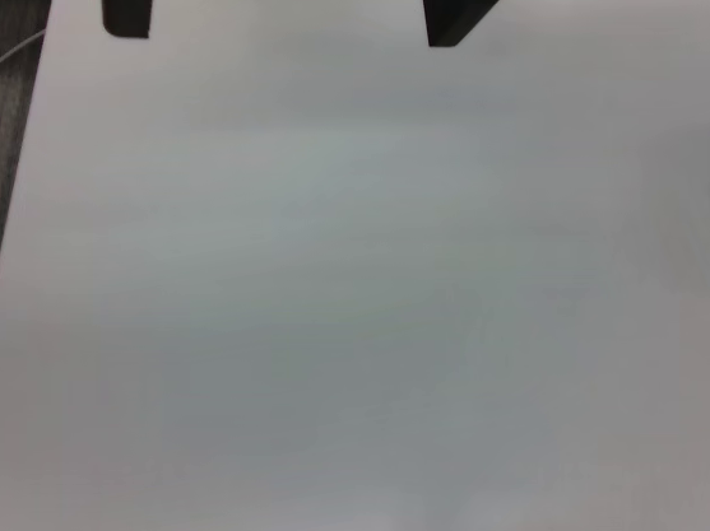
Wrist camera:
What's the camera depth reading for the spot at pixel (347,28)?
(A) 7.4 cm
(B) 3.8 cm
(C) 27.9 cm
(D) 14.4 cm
(C) 27.9 cm
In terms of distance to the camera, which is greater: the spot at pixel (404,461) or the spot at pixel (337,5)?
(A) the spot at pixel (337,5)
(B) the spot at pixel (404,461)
(A) the spot at pixel (337,5)
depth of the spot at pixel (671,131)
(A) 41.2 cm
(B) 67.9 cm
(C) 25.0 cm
(C) 25.0 cm
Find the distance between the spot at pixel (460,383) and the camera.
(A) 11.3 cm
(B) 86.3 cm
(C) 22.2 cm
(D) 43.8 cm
(C) 22.2 cm
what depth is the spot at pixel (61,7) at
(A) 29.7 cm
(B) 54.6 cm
(A) 29.7 cm
